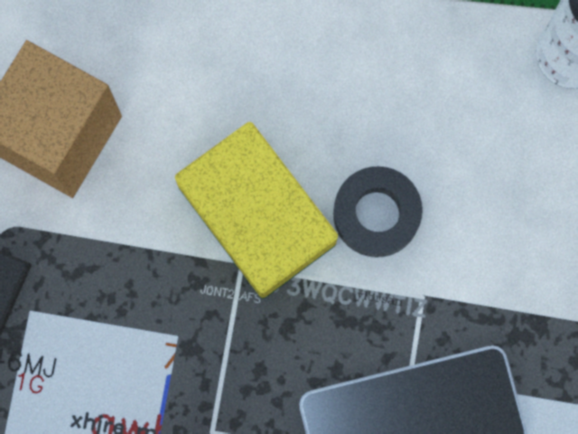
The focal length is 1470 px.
**Could you estimate how far the box near column 53, row 118 is from the camera in cm? Answer in JSON.**
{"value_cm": 98.6}

**How far off is the sponge near column 256, row 210 from whoever took this picture in cm? Answer in JSON.**
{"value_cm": 102.9}

**What distance is the spot at column 62, row 413 from the camera at in cm? Answer in JSON.**
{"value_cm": 103.9}

**What's the distance from my viewpoint to the spot at column 361, row 122 in cm? Answer in JSON.**
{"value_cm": 107.8}

